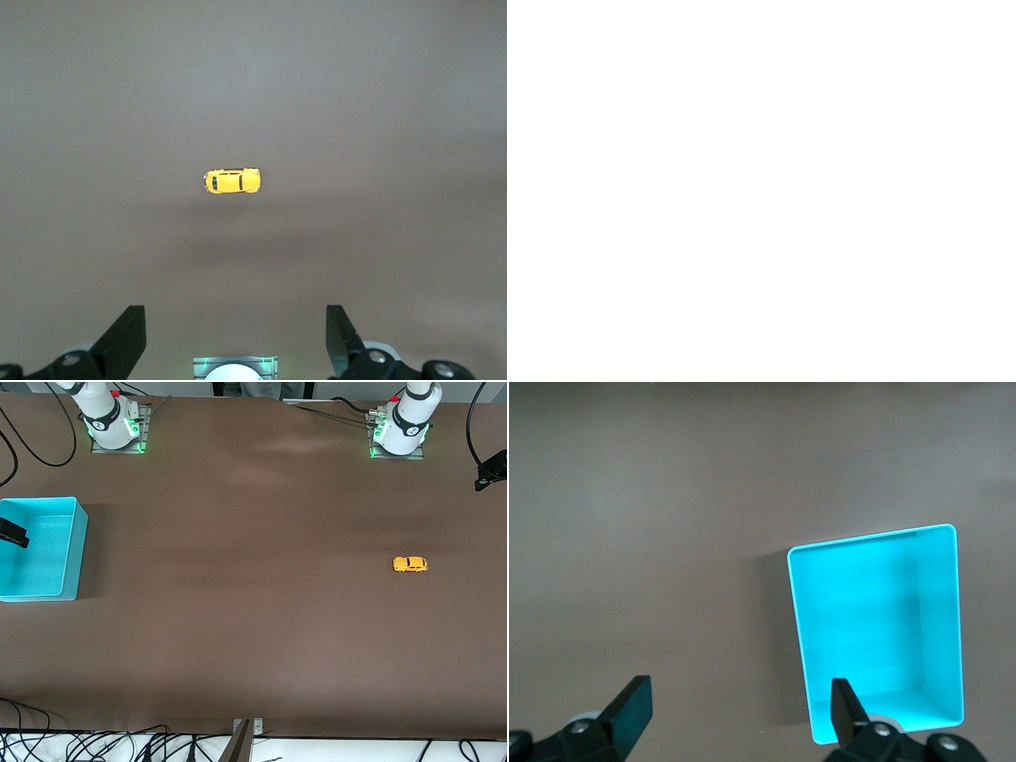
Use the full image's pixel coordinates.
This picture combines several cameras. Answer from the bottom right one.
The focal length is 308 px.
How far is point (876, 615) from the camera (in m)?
0.552
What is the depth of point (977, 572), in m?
0.538
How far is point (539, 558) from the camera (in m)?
0.537
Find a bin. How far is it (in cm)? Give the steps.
Position in the image: (882, 626)
Endpoints: (870, 536), (895, 721)
Apparent size = √((895 − 870)² + (721 − 536)²) = 187 px
Real size ≈ 31.6 cm
Depth = focal length × real size ÷ apparent size = 308 × 31.6 ÷ 187 = 52.0 cm
